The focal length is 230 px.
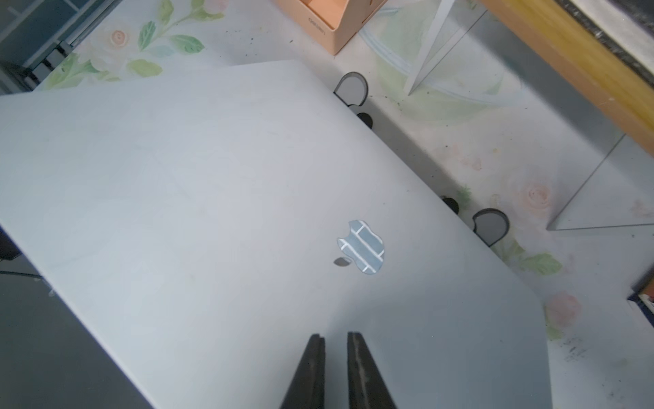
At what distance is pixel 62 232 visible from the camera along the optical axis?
0.091m

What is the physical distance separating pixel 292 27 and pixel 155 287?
1.328 ft

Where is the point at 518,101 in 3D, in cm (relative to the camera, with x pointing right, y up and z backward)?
(29.1, 15.8, -35.5)

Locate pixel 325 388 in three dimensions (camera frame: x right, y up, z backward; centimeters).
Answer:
(-0.2, -7.4, -10.3)

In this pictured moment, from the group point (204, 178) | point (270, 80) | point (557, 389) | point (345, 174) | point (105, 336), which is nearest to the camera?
point (105, 336)

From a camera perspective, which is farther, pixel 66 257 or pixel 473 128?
pixel 473 128

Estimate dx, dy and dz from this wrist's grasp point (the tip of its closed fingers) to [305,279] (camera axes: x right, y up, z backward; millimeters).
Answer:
(-13, 17, -25)

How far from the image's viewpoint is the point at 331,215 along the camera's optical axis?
148mm

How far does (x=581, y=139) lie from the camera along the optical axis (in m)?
0.350

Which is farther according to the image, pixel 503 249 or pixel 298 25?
pixel 298 25

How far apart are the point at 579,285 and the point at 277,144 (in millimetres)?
454

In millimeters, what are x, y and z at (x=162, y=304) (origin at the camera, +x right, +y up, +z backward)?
(-67, -35, -92)

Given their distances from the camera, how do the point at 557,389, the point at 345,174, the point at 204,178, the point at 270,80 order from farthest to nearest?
1. the point at 557,389
2. the point at 270,80
3. the point at 345,174
4. the point at 204,178

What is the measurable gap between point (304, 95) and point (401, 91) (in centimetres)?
21.4

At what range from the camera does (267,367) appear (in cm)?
9.7

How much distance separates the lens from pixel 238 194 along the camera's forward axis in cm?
12.9

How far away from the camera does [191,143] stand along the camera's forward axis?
5.28 inches

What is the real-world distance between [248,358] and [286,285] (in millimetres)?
32

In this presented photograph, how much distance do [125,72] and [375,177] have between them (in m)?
0.430

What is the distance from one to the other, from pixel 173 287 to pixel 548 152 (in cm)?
48.4

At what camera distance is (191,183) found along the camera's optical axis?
12.1 cm

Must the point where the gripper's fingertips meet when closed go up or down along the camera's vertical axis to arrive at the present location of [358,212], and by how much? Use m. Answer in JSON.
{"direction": "up", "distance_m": 0.050}

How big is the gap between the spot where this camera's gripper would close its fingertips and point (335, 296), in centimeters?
3.0

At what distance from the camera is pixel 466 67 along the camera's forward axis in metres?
0.359

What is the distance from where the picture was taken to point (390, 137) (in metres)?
0.348

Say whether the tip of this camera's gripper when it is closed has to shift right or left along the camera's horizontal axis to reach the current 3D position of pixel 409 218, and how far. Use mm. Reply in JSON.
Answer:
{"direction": "right", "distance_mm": 62}

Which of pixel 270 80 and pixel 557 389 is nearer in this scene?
pixel 270 80
